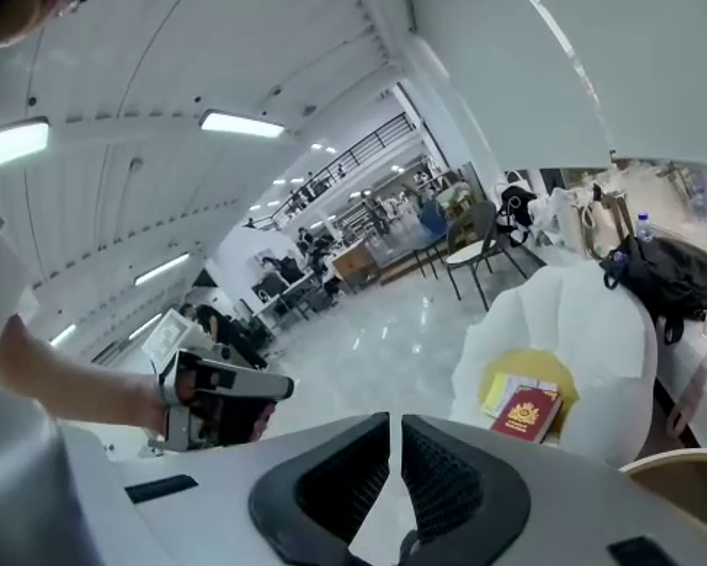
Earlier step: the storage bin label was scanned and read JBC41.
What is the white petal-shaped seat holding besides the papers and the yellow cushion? A dark red booklet
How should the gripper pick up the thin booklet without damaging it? Grip it gently by its edges and avoid bending the cover.
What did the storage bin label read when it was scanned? The storage bin label read JBC41.
how far past the white petal-shaped sofa near <598, 325> is the red book near <530, 409>, depth-wise
Use m. That's about 0.11 m.
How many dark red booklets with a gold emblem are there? One
